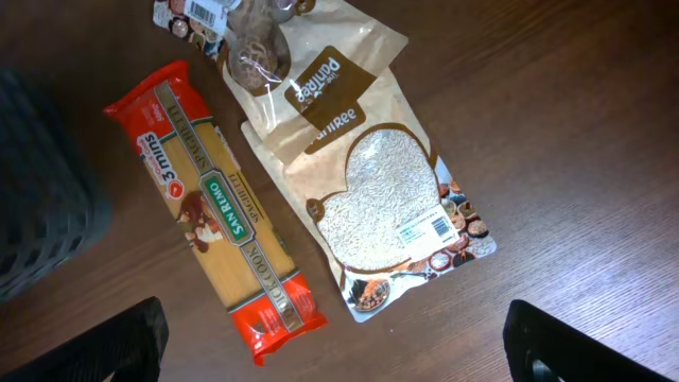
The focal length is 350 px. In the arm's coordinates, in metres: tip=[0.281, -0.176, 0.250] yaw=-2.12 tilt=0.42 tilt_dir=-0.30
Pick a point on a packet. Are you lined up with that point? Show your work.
Packet: pixel (161, 113)
Where the gripper would land: (364, 222)
Offset right in the image ≈ -0.202 m
Offset up in the image ≈ 0.106 m
Image right, in the arm's axes = (cos(yaw), sin(yaw)) = (cos(-2.12), sin(-2.12)) = (-0.522, -0.853)
Image up, in the arm's axes = (-sin(yaw), cos(yaw)) = (0.853, -0.522)
Move = offset right * image right + offset up * image up = -0.202 * (-0.522, -0.853) + 0.106 * (0.853, -0.522) = (0.196, 0.117) m
New position = tip + move = (0.281, -0.176) + (0.196, 0.117) = (0.477, -0.059) m
Length of the move = sqrt(0.196^2 + 0.117^2) = 0.228 m
Lined up (within 0.02 m)? 0.228 >= 0.02, so no
